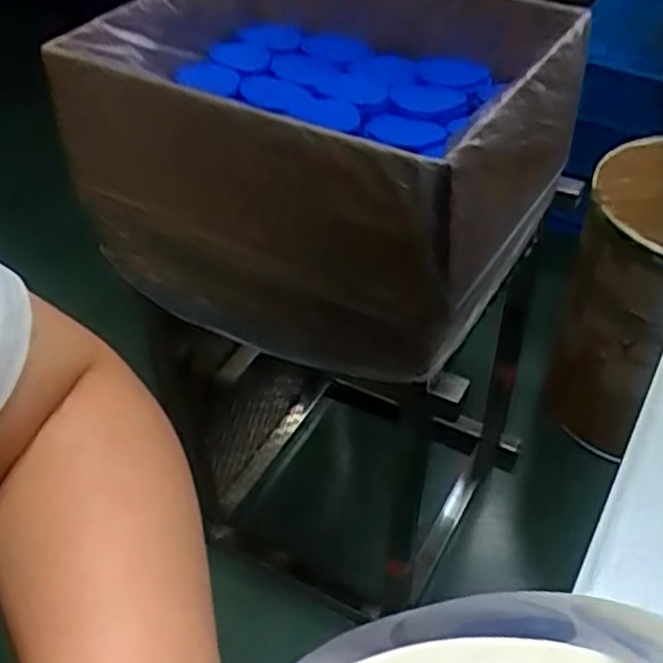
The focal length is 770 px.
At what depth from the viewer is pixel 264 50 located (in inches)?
36.74

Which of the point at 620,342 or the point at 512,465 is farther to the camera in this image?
the point at 512,465

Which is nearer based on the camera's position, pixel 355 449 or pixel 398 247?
pixel 398 247

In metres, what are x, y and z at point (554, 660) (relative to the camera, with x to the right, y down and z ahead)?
(0.081, 0.120, 0.279)

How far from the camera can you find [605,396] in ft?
4.771

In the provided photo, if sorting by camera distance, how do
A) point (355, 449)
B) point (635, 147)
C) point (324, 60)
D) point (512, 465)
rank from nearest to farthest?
point (324, 60)
point (635, 147)
point (512, 465)
point (355, 449)

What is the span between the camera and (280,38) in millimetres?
920

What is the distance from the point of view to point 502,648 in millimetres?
286

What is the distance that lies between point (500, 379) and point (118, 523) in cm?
123.9

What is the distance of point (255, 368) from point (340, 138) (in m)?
0.798

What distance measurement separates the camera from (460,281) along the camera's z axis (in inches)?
28.91

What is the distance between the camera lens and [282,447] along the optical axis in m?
1.716

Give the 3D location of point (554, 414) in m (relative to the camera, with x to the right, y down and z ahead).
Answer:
(0.454, 0.168, 1.563)

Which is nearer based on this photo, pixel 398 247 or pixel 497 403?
pixel 398 247

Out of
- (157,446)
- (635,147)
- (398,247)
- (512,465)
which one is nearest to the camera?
(157,446)

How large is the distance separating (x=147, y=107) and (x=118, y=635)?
623 millimetres

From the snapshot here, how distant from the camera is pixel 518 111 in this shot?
2.347ft

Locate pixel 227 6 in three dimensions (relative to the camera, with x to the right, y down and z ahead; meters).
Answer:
(-0.133, -0.416, 0.997)

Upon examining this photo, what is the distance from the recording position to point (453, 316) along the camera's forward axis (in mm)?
734

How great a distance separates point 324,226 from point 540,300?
2.783 feet

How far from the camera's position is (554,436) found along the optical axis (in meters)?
1.579

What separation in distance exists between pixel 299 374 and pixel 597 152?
3.069 ft

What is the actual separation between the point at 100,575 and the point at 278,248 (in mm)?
553
